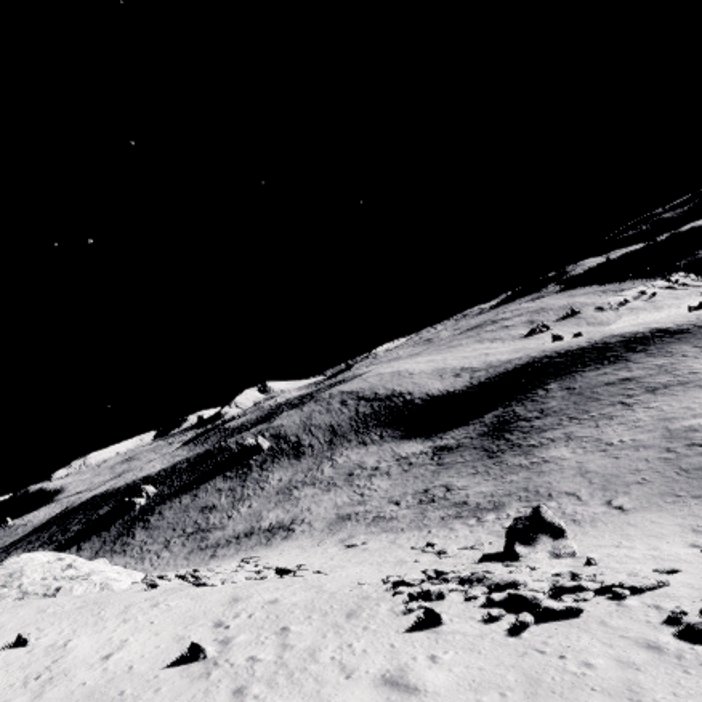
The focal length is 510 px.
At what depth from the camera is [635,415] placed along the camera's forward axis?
147 ft

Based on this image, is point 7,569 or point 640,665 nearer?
point 640,665

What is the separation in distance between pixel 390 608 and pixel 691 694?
947cm

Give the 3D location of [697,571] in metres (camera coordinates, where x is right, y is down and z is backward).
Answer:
(11.98, 7.62, -17.31)

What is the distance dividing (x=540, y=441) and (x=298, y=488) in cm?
3955

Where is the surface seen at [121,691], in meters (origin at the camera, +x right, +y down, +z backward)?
(-5.77, 8.64, -13.62)

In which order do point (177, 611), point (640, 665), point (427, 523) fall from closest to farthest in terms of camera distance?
1. point (640, 665)
2. point (177, 611)
3. point (427, 523)

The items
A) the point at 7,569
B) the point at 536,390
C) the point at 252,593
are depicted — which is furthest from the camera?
the point at 536,390

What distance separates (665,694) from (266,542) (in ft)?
172

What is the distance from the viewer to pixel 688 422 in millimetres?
37912

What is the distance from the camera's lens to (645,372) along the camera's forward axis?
187ft

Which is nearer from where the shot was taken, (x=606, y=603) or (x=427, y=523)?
(x=606, y=603)

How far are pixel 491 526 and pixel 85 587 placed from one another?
23.3 meters

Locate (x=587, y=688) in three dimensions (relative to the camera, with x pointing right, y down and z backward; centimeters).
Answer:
(465, 662, -1004)

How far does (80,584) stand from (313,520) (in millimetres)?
33981

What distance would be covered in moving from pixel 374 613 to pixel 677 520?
17130mm

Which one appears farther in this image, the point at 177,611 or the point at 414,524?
the point at 414,524

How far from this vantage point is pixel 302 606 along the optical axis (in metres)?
18.9

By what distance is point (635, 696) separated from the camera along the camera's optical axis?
9.46 metres

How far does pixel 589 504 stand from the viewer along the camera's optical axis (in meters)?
30.9

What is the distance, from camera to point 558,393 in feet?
209

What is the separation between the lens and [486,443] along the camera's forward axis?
5982 centimetres

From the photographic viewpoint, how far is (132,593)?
25591mm
